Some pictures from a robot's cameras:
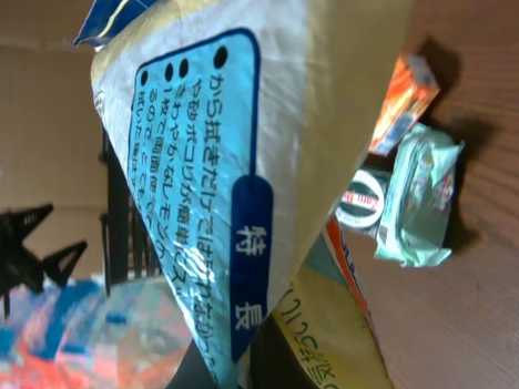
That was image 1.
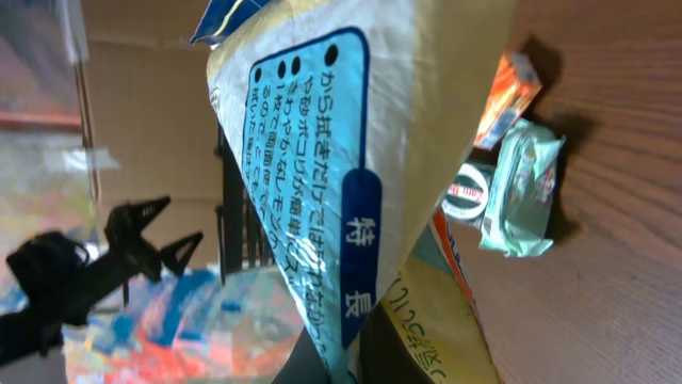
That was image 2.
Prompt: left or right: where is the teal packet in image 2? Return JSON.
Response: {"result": "right"}

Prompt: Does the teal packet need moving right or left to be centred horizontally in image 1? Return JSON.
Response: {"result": "left"}

